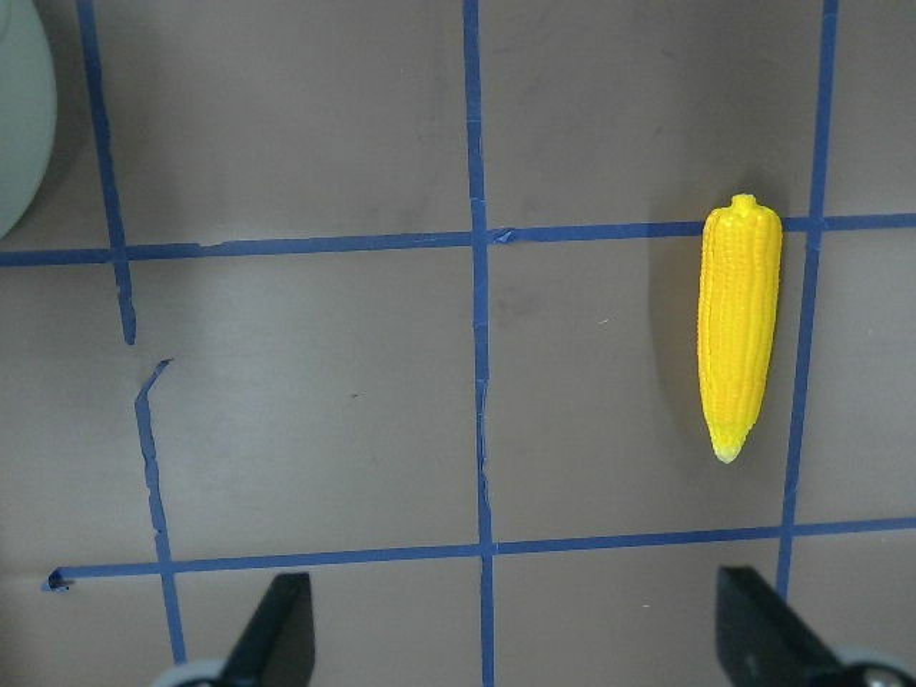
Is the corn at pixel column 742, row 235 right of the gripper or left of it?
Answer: right
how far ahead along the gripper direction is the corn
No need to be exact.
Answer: about 27 centimetres
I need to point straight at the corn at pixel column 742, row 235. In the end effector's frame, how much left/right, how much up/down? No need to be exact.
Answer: right by 16 centimetres, then up by 10 centimetres
